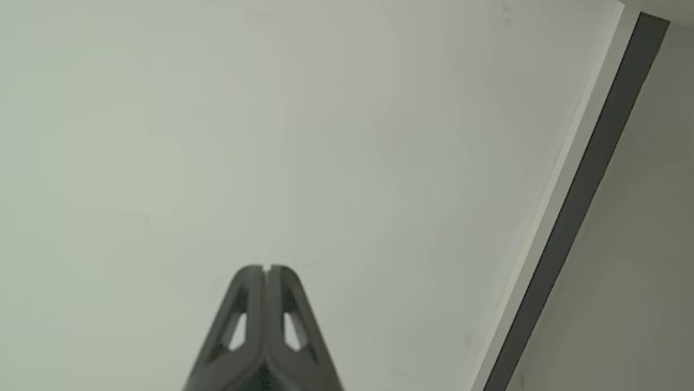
Question: What's the depth to the point at (169, 303)?
a) 340.6 cm
b) 73.8 cm
c) 158.5 cm
d) 731.7 cm
Answer: b) 73.8 cm

Question: I'd like the distance from the camera to the point at (163, 229).
a) 68.6 cm
b) 41.3 cm
c) 14.9 cm
d) 24.8 cm
Answer: a) 68.6 cm

Question: the depth at the point at (530, 354)?
a) 152.2 cm
b) 268.9 cm
c) 86.2 cm
Answer: c) 86.2 cm

Question: Quick one: depth of the point at (6, 277)?
a) 31.5 cm
b) 67.8 cm
Answer: b) 67.8 cm

Question: What's the camera depth reading for the point at (335, 135)?
a) 67.0 cm
b) 112.9 cm
Answer: a) 67.0 cm

Question: Find the depth of the point at (118, 196).
a) 65.6 cm
b) 31.5 cm
Answer: a) 65.6 cm

Question: The point at (6, 277) is how far from the point at (118, 196)?
a) 4.5 cm
b) 47.3 cm
c) 21.6 cm
d) 9.9 cm
Answer: c) 21.6 cm

Question: How far off is the point at (426, 21) from whoever took this picture?
a) 129.4 cm
b) 62.9 cm
c) 266.3 cm
Answer: b) 62.9 cm

